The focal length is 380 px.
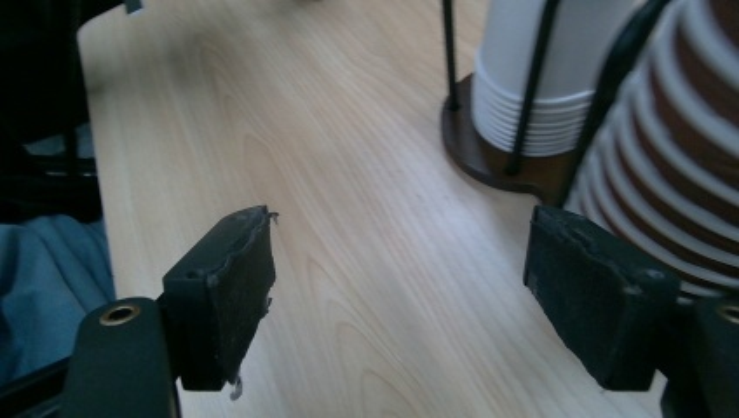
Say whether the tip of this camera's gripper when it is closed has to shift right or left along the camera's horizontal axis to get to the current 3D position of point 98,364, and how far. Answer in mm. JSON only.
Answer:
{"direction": "left", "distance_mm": 48}

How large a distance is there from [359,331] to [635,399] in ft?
0.436

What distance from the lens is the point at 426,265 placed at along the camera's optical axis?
8.73 inches

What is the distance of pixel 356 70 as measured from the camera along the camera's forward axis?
1.047 feet

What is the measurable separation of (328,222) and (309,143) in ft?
0.236

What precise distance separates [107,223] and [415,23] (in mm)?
304

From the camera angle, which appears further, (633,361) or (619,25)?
(619,25)

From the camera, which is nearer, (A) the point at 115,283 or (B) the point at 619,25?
(B) the point at 619,25

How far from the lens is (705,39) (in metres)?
0.091

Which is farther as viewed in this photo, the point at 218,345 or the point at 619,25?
the point at 619,25

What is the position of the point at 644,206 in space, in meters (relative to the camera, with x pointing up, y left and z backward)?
(0.001, -0.091, -0.124)

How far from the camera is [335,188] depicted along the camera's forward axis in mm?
262

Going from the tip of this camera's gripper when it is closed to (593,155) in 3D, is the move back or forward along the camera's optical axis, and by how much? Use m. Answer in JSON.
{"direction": "forward", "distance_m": 0.038}

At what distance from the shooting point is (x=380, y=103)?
11.58 inches

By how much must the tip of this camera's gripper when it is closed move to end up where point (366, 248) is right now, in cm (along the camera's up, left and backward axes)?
(-1.8, 1.0, -12.3)

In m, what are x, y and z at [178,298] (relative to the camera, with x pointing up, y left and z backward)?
(-0.016, 0.033, -0.065)

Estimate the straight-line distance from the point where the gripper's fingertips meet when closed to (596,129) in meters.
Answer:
0.094

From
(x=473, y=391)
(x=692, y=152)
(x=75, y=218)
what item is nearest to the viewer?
(x=692, y=152)

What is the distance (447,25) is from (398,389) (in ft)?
0.638

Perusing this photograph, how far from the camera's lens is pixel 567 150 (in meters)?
0.226

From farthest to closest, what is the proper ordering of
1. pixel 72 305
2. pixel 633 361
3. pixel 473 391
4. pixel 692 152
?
pixel 72 305 > pixel 473 391 > pixel 692 152 > pixel 633 361

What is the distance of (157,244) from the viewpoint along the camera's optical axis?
0.884ft

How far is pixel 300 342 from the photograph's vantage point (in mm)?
214

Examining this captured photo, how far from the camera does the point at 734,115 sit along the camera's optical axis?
0.090m

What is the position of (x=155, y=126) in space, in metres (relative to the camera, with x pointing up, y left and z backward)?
(0.073, 0.189, -0.335)

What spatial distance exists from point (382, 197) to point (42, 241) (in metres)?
0.260

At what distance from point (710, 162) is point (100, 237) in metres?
0.408
